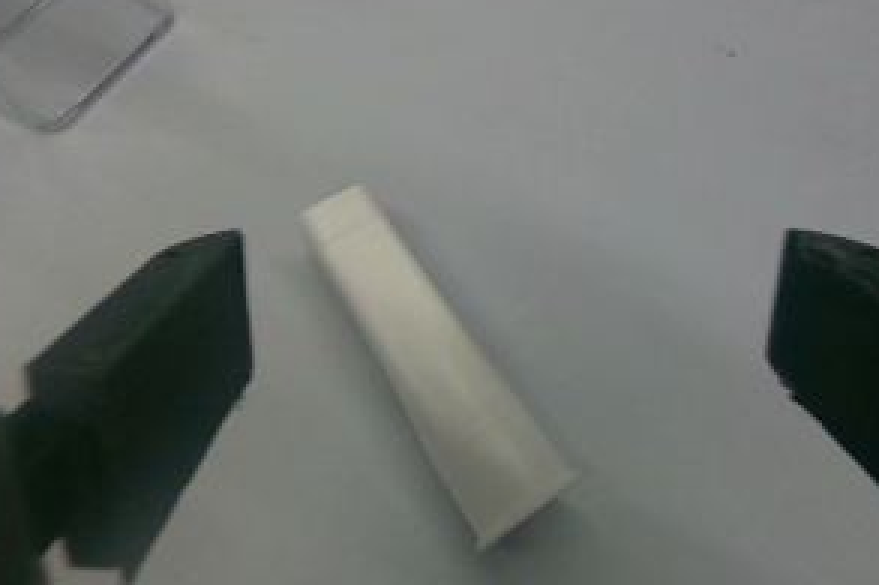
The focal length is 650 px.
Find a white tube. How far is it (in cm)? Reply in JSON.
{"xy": [430, 367], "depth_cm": 14.7}
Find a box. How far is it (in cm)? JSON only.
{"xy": [10, 1], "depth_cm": 21.9}
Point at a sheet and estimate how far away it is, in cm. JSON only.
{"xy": [655, 58], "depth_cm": 22.4}
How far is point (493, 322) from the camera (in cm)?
17.4
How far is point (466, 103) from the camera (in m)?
0.209
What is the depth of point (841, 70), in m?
0.226
